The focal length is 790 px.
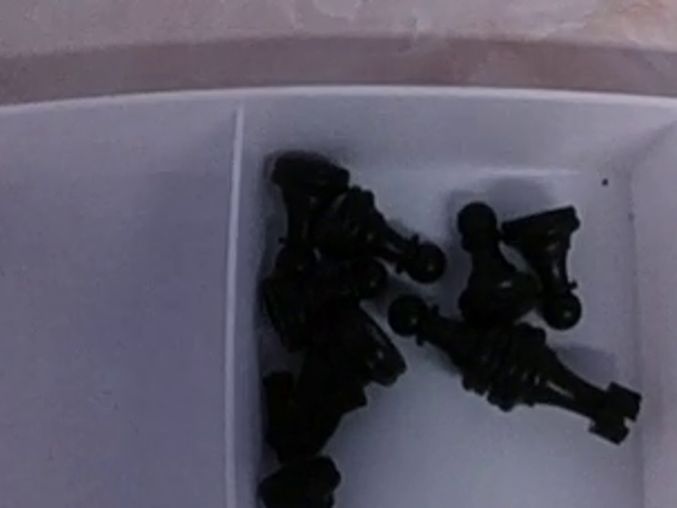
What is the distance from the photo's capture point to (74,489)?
0.512ft

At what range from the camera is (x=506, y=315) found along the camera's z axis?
0.498 ft

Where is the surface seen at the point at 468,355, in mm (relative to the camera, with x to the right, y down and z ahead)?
(25, 19, 149)

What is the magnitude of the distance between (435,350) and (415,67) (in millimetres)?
64

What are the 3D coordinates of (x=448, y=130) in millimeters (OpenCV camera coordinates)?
(21, -24, 151)

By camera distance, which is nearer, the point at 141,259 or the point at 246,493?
the point at 246,493

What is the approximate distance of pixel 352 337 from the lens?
0.152 metres

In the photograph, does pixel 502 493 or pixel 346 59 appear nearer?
pixel 502 493

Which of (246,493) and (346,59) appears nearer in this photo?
(246,493)

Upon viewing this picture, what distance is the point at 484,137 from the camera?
0.152 m

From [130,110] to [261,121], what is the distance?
25 millimetres

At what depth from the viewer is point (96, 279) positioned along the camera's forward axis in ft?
0.544

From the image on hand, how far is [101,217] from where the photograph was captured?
169 millimetres

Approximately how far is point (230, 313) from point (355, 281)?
0.025m

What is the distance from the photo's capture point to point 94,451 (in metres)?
0.158

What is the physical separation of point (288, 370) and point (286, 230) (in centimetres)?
2.8

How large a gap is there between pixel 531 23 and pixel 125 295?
10.9cm

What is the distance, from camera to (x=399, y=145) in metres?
0.158

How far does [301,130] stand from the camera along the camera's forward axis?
5.97 inches

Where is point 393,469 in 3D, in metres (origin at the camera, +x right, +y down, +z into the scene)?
(0.010, 0.043, 0.153)

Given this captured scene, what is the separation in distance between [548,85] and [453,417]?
7.8 cm
